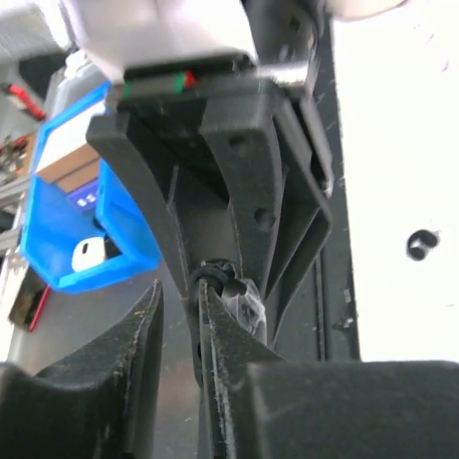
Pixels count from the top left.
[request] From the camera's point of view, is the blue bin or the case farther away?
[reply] The blue bin
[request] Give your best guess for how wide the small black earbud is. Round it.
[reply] Approx. 1 in
